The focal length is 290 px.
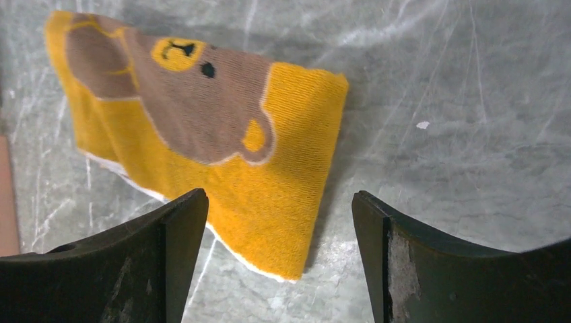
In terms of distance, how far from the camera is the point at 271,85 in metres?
0.16

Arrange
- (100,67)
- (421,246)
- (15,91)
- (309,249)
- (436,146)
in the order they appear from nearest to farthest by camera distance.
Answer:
(421,246) → (436,146) → (309,249) → (100,67) → (15,91)

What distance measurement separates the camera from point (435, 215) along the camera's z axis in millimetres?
158

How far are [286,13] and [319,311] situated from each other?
19.9 centimetres

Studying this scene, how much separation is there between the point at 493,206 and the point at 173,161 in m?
0.21

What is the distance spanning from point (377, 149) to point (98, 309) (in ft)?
0.47

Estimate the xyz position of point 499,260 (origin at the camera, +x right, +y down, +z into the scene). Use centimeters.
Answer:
(3.1, 1.5, 4.3)

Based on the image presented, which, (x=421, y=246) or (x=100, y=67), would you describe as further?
(x=100, y=67)

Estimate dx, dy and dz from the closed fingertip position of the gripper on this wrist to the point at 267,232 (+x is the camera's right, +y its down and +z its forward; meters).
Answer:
(-0.009, 0.026, 0.033)

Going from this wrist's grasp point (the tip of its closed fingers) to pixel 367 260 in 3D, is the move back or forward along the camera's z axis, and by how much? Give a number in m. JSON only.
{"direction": "back", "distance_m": 0.030}

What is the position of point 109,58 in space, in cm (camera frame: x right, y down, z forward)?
(-14.1, -7.9, 22.5)

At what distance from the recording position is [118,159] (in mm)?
250

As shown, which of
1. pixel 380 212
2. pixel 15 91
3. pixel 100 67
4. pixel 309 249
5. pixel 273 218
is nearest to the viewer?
pixel 380 212

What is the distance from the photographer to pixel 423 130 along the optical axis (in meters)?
0.16

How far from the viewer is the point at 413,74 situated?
0.15 metres

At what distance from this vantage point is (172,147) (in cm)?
22.1

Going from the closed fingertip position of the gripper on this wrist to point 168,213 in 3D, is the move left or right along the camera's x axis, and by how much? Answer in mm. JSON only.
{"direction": "left", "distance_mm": 38}

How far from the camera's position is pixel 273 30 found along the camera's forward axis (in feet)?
0.63

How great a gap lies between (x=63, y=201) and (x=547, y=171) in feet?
1.52

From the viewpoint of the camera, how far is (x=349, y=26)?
0.549ft

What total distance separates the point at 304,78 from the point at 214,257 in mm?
168

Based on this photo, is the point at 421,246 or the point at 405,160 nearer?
the point at 421,246

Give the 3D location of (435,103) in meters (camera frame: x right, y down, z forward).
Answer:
(0.075, -0.029, 0.151)

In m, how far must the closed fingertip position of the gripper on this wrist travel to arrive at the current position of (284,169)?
0.02

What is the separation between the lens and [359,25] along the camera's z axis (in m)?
0.17

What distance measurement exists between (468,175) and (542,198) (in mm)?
32
